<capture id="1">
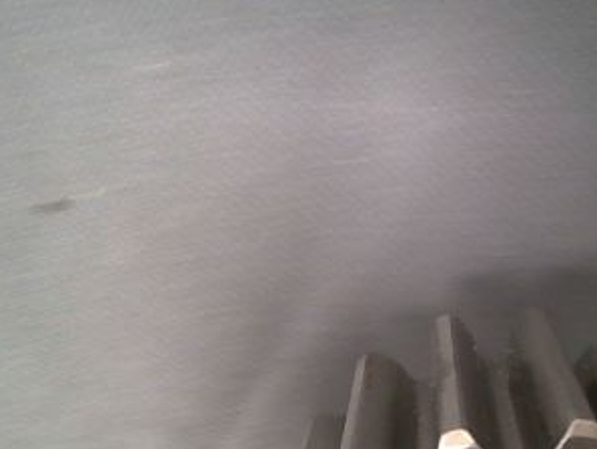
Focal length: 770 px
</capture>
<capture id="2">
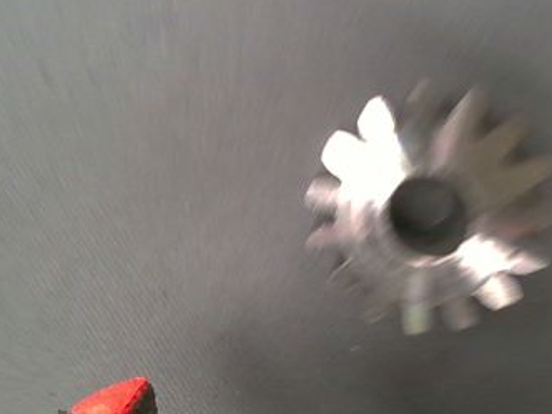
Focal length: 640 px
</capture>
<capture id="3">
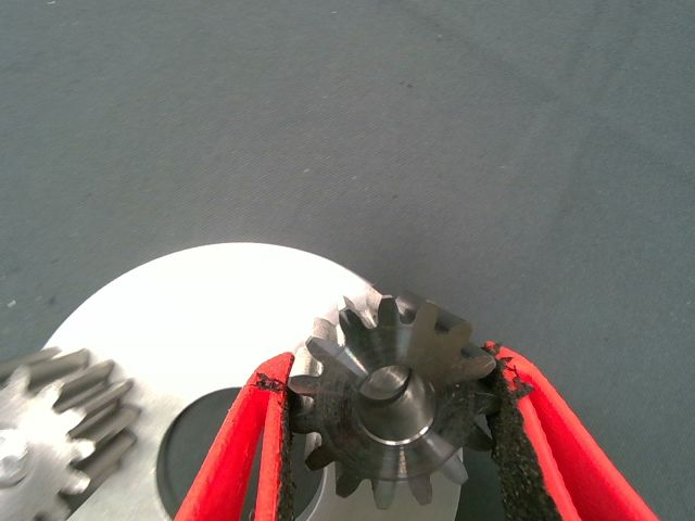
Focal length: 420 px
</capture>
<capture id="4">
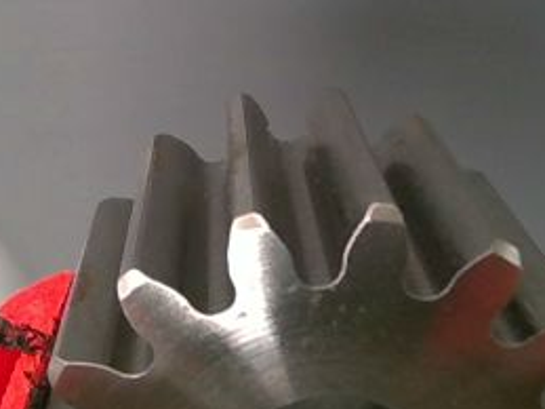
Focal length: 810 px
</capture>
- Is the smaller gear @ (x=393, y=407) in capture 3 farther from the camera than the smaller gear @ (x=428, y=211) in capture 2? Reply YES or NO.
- NO.
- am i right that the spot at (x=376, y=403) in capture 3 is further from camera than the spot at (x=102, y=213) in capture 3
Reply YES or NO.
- NO.
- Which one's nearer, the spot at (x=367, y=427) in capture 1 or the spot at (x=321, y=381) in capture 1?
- The spot at (x=367, y=427) in capture 1.
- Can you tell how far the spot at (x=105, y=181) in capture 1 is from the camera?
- 0.103 m.
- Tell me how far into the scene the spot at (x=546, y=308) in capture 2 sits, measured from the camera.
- 0.129 m.
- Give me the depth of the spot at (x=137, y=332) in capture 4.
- 0.068 m.
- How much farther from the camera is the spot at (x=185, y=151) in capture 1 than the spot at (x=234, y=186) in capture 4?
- 0.031 m.
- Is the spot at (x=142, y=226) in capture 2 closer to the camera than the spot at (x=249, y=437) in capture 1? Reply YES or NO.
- NO.
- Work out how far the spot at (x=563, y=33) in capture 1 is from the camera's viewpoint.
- 0.094 m.
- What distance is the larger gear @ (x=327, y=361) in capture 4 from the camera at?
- 0.070 m.
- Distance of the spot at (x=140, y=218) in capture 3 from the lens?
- 0.134 m.
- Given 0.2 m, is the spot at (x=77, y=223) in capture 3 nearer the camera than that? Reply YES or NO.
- YES.
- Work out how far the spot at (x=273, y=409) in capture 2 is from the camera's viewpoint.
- 0.145 m.
